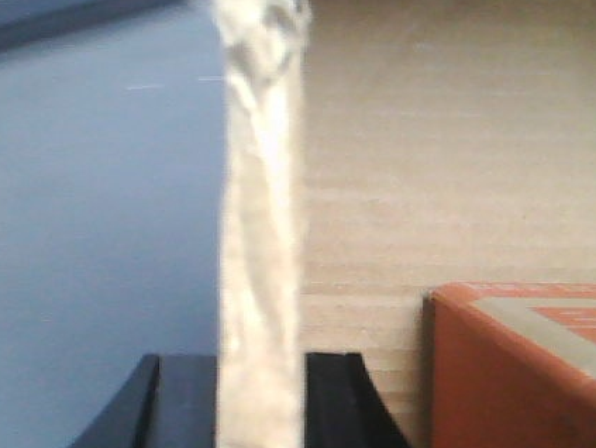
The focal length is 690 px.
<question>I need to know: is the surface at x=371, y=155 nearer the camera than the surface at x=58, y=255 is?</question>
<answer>Yes</answer>
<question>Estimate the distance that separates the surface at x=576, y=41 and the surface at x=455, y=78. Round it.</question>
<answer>About 5 cm</answer>
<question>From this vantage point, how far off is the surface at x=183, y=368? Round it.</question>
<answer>About 11 cm</answer>
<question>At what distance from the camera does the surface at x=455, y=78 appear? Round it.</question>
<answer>About 26 cm</answer>
